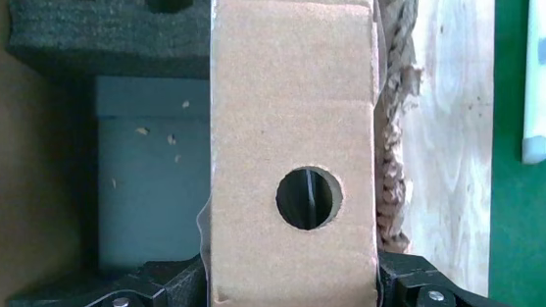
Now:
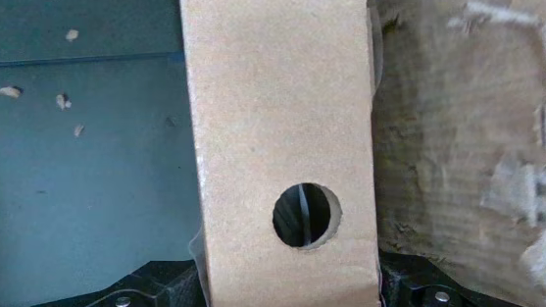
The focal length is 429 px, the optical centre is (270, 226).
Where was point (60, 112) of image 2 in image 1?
[168, 145]
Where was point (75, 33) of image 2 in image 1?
[188, 103]
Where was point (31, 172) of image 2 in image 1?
[146, 178]
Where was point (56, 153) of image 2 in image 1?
[162, 169]
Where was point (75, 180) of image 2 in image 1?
[171, 187]
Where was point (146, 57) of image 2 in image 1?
hidden
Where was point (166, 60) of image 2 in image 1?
hidden
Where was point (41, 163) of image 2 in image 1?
[153, 174]
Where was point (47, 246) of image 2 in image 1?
[148, 225]
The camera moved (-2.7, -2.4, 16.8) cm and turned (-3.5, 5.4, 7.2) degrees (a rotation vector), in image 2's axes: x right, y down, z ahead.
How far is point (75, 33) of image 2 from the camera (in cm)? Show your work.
In image 1: (188, 103)
Lens distortion: small
Corrected for the turn = (188, 103) rotated by (3.5, -5.4, -7.2) degrees = (126, 85)
Parallax in y = 85 - 33 = 52 px
Pixels from centre = 85 - 226 = -141 px
Depth = (focal length * move down - pixels from centre * move ahead) / parallax = (429 * (-2.4) - (-141) * 16.8) / 52 = (-1029.6 - (-2368.8)) / 52 = 1339.2 / 52 = 25.8 cm
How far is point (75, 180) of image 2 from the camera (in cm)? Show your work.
In image 1: (171, 187)
Lens distortion: small
Corrected for the turn = (171, 187) rotated by (3.5, -5.4, -7.2) degrees = (121, 175)
Parallax in x = 121 - 75 = 46 px
Pixels from centre = 121 - 270 = -149 px
Depth = (focal length * move right - pixels from centre * move ahead) / parallax = (429 * (-2.7) - (-149) * 16.8) / 46 = (-1158.3 - (-2503.2)) / 46 = 1344.9 / 46 = 29.2 cm
